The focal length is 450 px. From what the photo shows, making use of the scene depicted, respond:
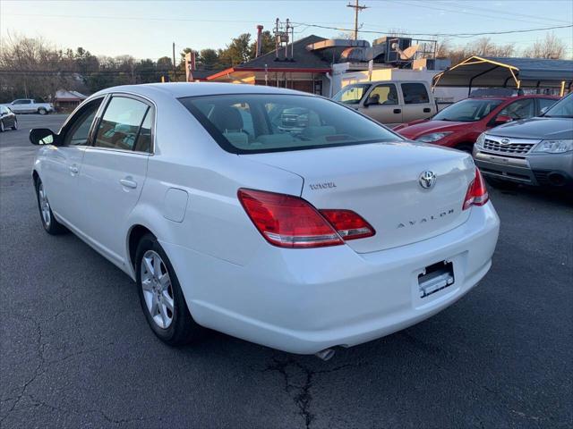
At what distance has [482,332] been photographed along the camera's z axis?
9.78 ft

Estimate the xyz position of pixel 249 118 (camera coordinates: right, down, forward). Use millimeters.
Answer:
(-248, -642, 2973)

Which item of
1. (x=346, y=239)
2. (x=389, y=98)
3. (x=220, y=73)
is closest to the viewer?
(x=346, y=239)

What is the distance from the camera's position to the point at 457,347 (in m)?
2.81

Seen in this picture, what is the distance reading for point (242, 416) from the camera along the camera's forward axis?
2.22 meters

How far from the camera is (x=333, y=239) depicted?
6.64 ft

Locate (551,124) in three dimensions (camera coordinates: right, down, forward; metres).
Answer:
(3.76, -1.27, 6.31)

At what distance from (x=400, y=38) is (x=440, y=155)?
32.7 m

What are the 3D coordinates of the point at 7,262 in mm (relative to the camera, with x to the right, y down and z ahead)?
(-2704, 464, 4320)

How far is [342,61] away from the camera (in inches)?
1147

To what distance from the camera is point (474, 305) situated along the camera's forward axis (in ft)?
11.0

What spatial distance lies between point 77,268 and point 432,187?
3.31m

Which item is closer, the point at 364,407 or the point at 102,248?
the point at 364,407

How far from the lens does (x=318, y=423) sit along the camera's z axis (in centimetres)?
218

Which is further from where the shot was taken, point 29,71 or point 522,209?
point 29,71

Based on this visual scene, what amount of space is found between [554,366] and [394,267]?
131 centimetres

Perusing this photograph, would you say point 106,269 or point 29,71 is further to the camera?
point 29,71

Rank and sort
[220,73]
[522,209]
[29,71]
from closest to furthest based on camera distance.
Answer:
[522,209], [220,73], [29,71]

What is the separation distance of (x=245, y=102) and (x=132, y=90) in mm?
879

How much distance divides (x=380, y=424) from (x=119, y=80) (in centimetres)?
8081

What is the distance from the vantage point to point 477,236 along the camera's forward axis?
2.58m

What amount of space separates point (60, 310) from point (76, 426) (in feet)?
4.59

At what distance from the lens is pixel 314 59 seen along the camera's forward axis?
31.0 metres
